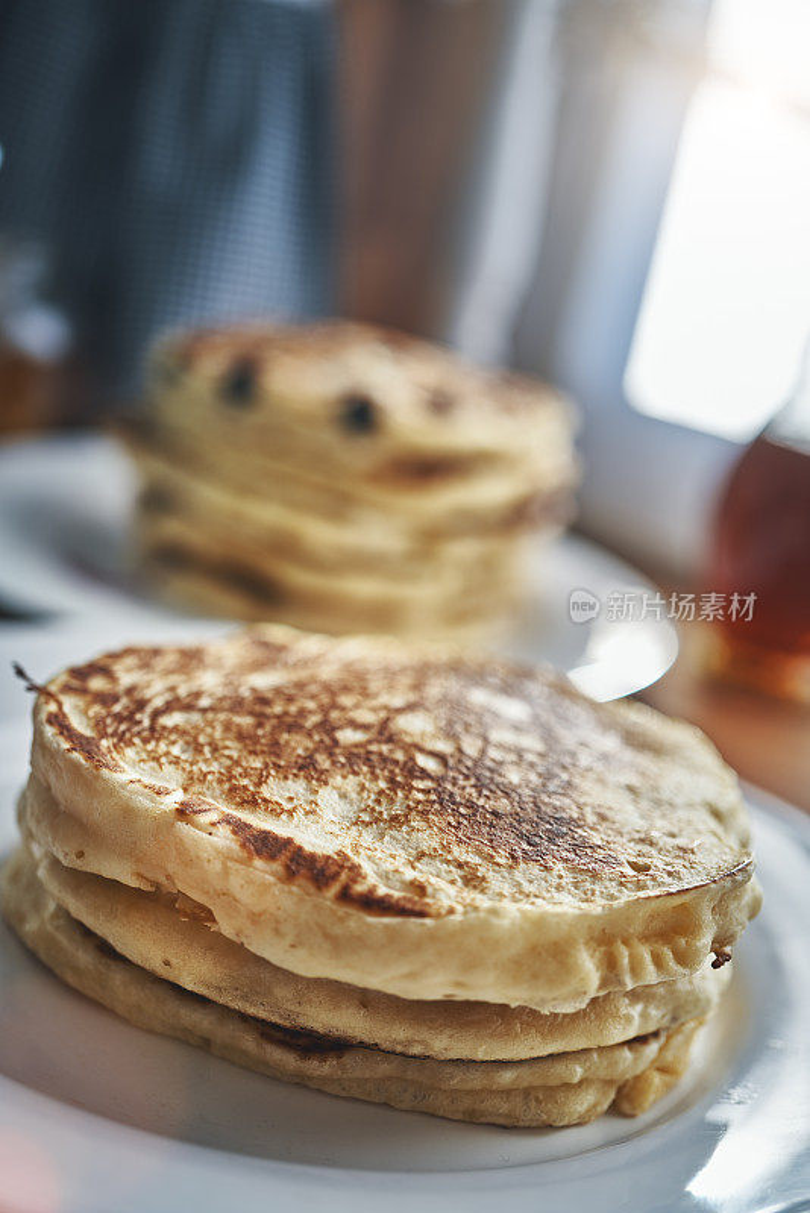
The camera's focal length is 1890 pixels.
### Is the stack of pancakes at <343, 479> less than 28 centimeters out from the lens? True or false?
False

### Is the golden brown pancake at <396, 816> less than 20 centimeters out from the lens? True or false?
False

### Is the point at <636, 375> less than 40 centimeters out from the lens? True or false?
False

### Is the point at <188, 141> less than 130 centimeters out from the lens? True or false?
True

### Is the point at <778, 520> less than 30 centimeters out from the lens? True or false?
False

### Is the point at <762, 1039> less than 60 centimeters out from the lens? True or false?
True

